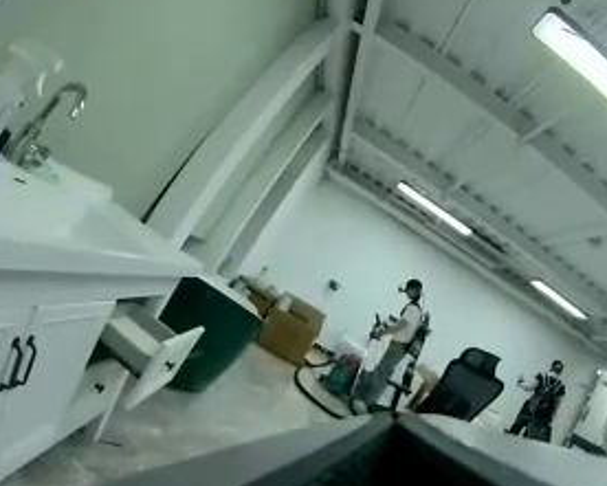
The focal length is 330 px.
Is it pixel column 293, row 260 or the drawer @ column 150, row 357 that's closer to the camera?

The drawer @ column 150, row 357

Say whether pixel column 306, row 348 sits closer to the lens than pixel column 487, row 291 does.

Yes

Please tell me whether pixel column 592, row 388 or pixel column 493, row 392 is farther from the camera.

Pixel column 592, row 388

